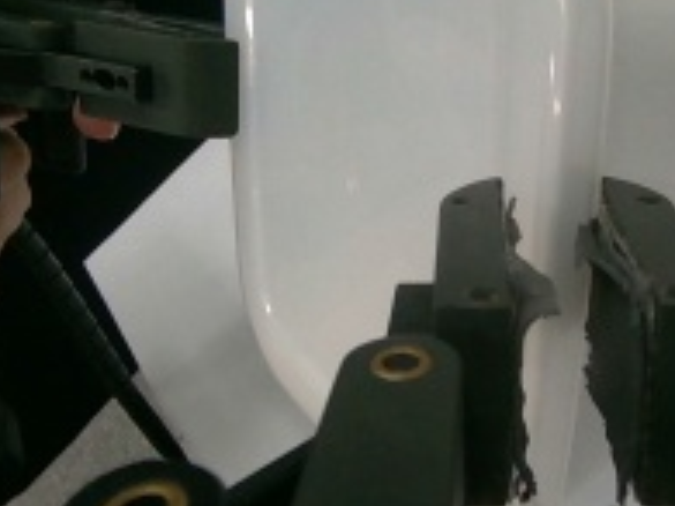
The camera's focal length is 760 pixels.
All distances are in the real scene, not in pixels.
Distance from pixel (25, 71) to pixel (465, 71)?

4.6 inches.

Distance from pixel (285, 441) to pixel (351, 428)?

11.0 inches.

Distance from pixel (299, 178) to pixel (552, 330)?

3.9 inches.

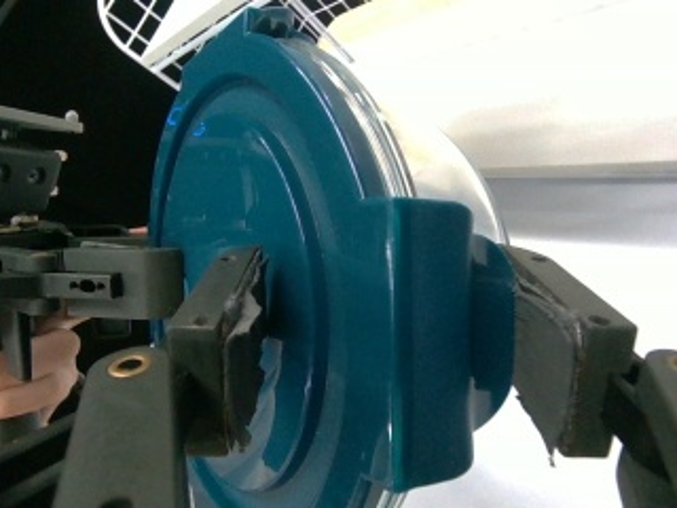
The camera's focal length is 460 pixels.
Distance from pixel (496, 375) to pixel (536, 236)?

9.0 inches.

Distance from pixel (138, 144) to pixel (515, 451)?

45.7 inches.

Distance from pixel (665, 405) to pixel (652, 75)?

11.0 inches.

